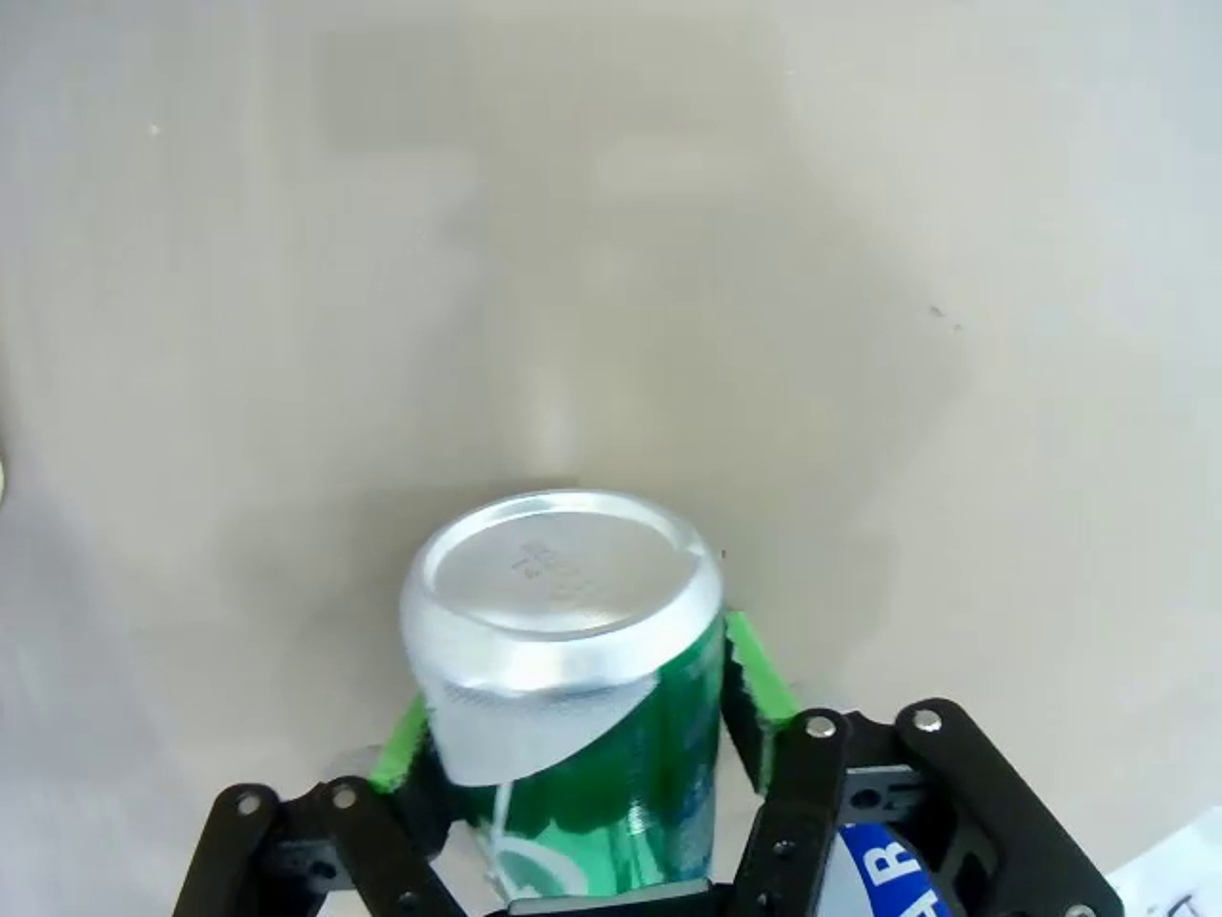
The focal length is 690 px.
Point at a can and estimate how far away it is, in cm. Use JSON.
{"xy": [562, 610], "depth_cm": 10.4}
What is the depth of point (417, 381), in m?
0.121
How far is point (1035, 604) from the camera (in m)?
0.171
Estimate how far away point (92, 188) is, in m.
0.095
